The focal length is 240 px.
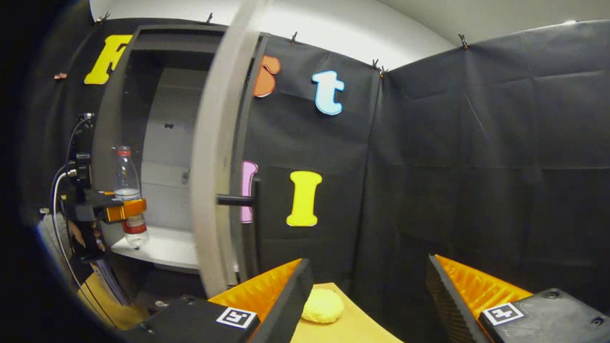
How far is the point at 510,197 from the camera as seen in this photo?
1.738 ft

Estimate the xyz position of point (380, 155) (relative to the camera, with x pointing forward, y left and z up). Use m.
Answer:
(1.111, -0.372, 0.087)

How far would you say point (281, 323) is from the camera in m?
0.085

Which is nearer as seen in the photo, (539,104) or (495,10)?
(539,104)

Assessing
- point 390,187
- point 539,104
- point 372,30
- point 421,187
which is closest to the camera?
point 539,104

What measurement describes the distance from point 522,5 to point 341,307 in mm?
2523

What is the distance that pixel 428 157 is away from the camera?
857 mm

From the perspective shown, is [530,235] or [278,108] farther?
[278,108]

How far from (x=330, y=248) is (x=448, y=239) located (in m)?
0.582

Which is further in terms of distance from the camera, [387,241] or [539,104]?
[387,241]

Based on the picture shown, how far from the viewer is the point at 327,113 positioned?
108.9 centimetres

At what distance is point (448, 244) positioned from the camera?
0.717 meters

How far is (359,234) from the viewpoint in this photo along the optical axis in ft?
3.848

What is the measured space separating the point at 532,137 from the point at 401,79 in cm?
75.0

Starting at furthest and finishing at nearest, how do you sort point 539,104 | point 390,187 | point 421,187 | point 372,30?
point 372,30
point 390,187
point 421,187
point 539,104

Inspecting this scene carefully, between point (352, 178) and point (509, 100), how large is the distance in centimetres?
82.6

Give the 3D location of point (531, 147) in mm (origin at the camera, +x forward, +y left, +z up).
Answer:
(473, -703, 72)

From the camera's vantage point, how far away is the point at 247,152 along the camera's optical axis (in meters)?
0.969

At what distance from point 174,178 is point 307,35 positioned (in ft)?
3.533

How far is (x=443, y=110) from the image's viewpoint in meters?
0.809

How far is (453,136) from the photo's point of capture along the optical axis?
75.7cm

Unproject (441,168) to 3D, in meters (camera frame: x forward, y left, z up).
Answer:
(0.796, -0.529, 0.008)

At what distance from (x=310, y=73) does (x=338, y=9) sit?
2.304 ft
